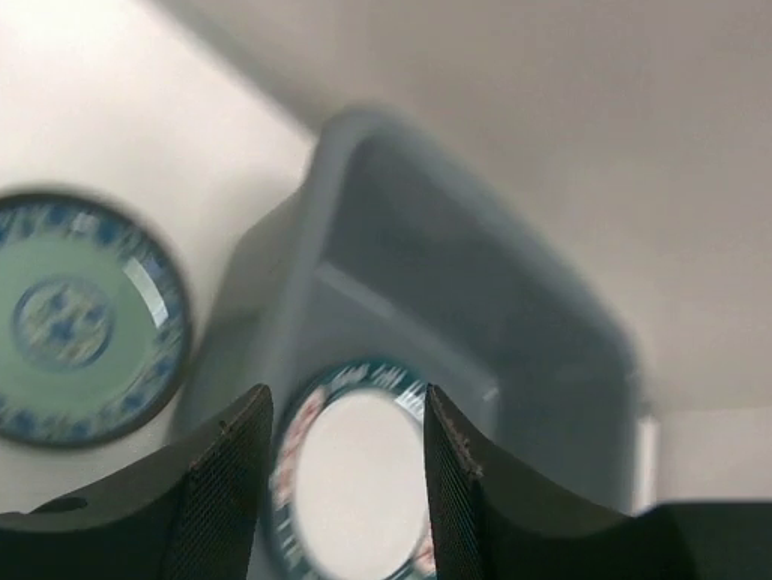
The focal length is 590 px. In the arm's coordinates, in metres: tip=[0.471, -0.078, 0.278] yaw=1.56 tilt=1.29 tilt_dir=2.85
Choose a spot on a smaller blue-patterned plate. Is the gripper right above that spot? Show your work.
Smaller blue-patterned plate: at (48, 313)
Going straight down, the gripper lands at: (41, 453)
Error right in the image ≈ -0.010 m
Error up in the image ≈ 0.078 m
Image right, in the arm's axes = (cos(yaw), sin(yaw)) = (cos(1.56), sin(1.56)) = (0.011, 1.000)
Image up, in the arm's axes = (-sin(yaw), cos(yaw)) = (-1.000, 0.011)
Move = error right × image right + error up × image up = -0.010 × (0.011, 1.000) + 0.078 × (-1.000, 0.011) = (-0.078, -0.009) m
New position = tip + move = (0.471, -0.078) + (-0.078, -0.009) = (0.393, -0.087) m
Distance to move = √((-0.078)² + (-0.009)²) = 0.079 m
Lined up (within 0.02 m)? 0.079 ≥ 0.02, so no
